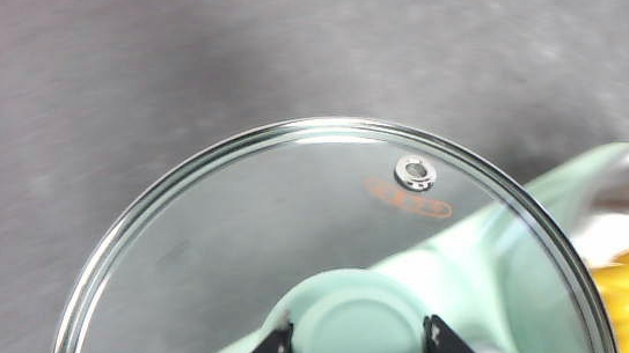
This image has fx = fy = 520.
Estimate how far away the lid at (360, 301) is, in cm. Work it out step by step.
Physical size ≈ 15.1 cm
Opposite edges: (70, 301), (599, 301)
Size in the image = 599 - 70 = 529 px
Distance from the camera = focal length × physical size / size in the image = 520 × 15.1 / 529 = 14.8 cm
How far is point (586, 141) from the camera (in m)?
0.429
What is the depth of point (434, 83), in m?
0.430
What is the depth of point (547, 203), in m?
0.326
